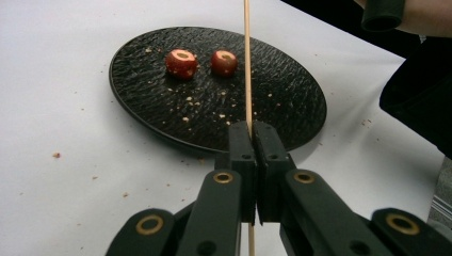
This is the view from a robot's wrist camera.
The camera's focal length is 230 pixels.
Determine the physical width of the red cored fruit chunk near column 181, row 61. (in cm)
3.0 cm
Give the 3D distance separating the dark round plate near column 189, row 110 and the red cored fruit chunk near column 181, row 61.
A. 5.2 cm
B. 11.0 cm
A.
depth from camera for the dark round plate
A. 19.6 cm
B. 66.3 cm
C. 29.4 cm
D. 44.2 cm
A.
